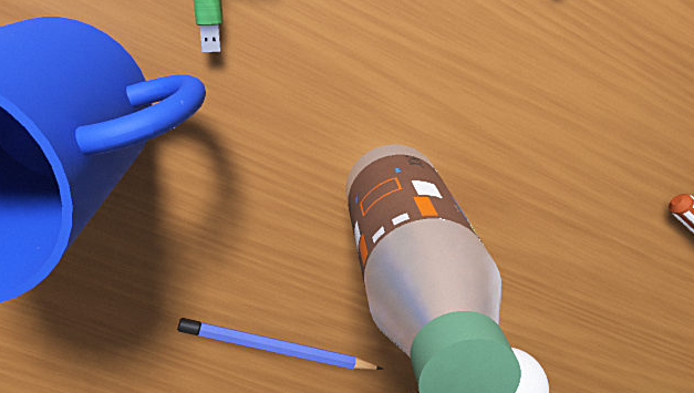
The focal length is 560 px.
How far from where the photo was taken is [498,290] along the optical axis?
0.19 m

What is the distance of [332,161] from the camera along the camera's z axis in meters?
0.28

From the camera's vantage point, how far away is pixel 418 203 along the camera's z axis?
0.22 m

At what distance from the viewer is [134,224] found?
286mm

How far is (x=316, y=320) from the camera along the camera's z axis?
1.054ft

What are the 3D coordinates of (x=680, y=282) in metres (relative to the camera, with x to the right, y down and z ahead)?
(0.193, 0.050, 0.332)

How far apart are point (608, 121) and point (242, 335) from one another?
0.23 meters

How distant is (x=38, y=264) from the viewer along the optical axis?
18.8 cm

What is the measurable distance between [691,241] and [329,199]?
0.676ft

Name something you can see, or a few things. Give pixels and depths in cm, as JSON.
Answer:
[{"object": "bottle", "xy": [431, 282], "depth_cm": 18.1}, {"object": "pencil", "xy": [272, 344], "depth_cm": 31.7}]

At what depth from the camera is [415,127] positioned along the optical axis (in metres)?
0.28

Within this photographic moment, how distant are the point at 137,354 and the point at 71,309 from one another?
0.150ft

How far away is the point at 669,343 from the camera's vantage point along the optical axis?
13.81 inches

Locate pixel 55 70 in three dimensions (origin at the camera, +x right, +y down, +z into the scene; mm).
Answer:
(-100, -43, 186)
